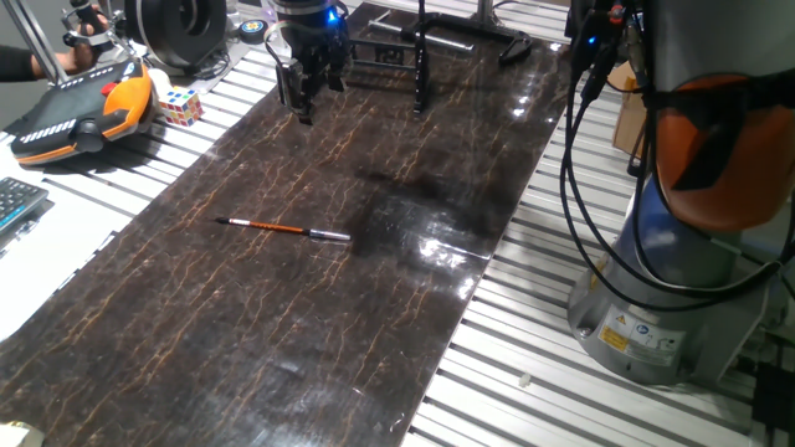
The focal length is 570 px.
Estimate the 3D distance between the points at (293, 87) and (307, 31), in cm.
7.1
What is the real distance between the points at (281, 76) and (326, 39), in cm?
7.4
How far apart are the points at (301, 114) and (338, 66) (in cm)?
10.2
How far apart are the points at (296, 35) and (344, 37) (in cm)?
10.9
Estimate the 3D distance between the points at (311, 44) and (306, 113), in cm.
10.2
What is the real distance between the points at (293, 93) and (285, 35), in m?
0.073
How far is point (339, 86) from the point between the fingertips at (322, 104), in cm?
4.4
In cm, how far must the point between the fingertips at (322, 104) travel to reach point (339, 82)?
4.6
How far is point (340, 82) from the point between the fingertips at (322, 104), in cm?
4.6
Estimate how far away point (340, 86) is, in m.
0.851
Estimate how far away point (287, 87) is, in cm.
73.5
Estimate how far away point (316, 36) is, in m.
0.714
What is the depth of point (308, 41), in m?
0.717
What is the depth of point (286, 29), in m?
0.715
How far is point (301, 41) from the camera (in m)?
0.717
